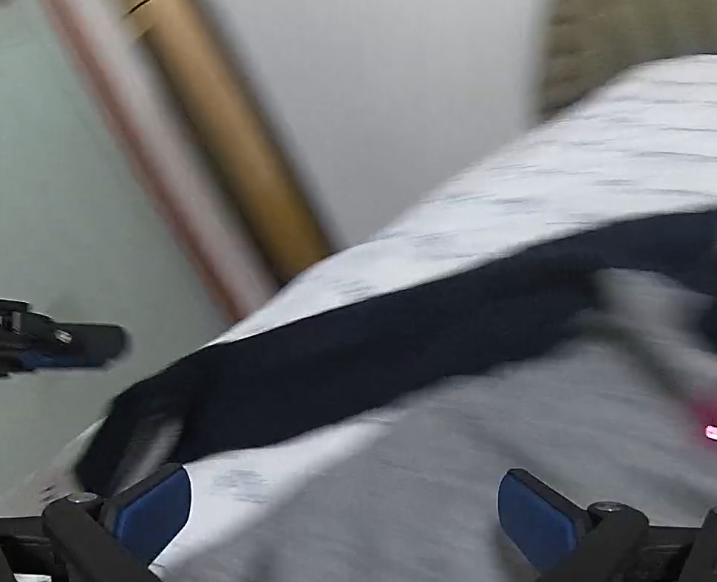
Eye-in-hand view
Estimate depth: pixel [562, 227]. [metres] Roughly 0.365 metres.
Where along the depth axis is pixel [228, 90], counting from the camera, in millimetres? 762 millimetres or so.
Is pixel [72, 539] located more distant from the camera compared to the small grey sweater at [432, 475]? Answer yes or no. no
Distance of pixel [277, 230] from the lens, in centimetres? I'd say 83.7 centimetres.
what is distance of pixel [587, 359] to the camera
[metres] 0.247 metres.
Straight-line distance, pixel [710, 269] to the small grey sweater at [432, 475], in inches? Somewhere around 6.5 inches.
